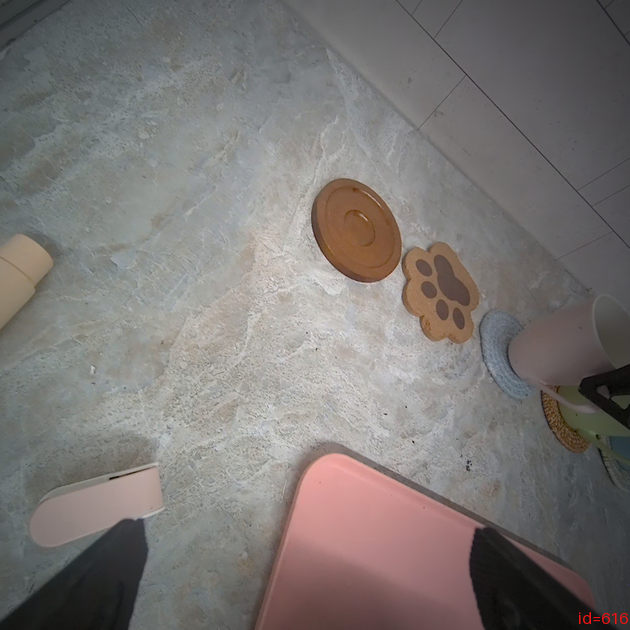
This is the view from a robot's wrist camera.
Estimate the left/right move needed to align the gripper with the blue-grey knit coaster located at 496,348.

Around 0.227 m right.

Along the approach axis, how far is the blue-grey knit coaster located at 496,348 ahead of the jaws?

The blue-grey knit coaster located at 496,348 is 0.316 m ahead.

